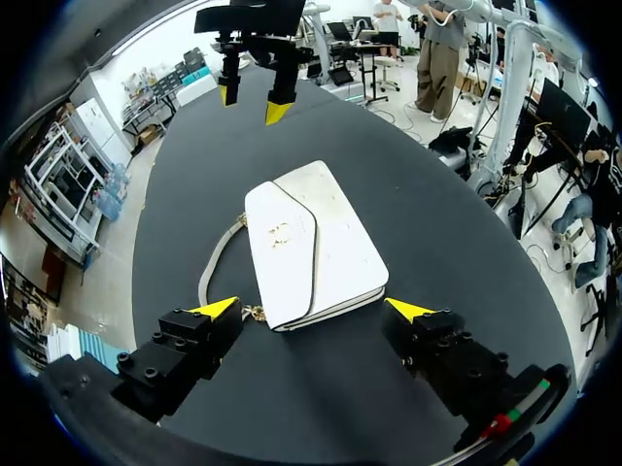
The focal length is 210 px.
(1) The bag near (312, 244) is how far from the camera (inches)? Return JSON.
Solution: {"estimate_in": 9.0}
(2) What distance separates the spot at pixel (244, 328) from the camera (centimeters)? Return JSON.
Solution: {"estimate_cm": 24.3}
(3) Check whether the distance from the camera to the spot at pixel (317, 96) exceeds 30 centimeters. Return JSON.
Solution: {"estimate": true}
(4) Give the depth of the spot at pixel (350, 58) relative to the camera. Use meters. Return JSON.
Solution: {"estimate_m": 2.607}
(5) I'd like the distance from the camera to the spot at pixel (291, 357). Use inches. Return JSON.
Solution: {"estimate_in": 8.4}
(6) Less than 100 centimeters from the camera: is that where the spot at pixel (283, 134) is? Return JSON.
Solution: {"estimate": true}
